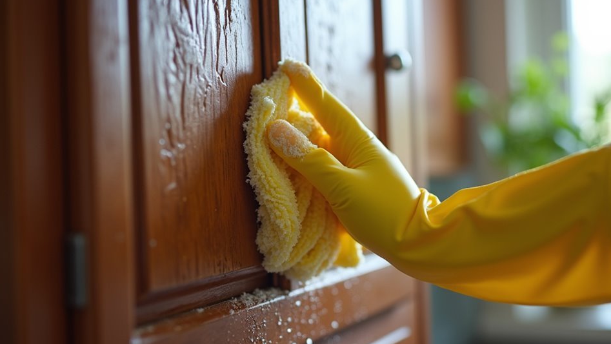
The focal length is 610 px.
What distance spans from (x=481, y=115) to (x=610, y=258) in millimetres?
1476

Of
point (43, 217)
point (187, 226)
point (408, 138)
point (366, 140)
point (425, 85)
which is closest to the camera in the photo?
point (43, 217)

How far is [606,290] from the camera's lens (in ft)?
1.67

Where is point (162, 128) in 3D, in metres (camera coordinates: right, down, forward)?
(-0.11, -0.03, 0.45)

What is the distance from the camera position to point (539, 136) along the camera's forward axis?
1702 millimetres

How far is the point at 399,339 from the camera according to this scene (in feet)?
2.73

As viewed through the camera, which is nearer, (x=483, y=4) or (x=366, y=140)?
(x=366, y=140)

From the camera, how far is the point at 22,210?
370mm

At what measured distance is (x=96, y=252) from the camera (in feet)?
1.29

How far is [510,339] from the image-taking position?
1.79 m

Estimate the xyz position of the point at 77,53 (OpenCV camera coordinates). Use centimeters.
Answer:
(-15, -8, 39)

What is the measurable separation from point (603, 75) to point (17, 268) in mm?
1907

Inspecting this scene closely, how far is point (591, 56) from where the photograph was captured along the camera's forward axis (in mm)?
1888

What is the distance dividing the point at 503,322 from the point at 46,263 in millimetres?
1656

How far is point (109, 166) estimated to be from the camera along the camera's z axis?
40 centimetres

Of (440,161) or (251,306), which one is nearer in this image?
(251,306)

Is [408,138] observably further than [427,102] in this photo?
No

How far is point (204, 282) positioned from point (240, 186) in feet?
0.30

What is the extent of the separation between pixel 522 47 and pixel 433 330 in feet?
3.29

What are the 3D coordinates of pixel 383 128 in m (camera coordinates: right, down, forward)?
(0.10, -0.06, 0.81)

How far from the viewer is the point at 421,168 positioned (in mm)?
916

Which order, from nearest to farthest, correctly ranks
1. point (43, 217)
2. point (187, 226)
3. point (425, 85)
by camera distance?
point (43, 217) → point (187, 226) → point (425, 85)

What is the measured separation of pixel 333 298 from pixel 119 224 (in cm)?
32
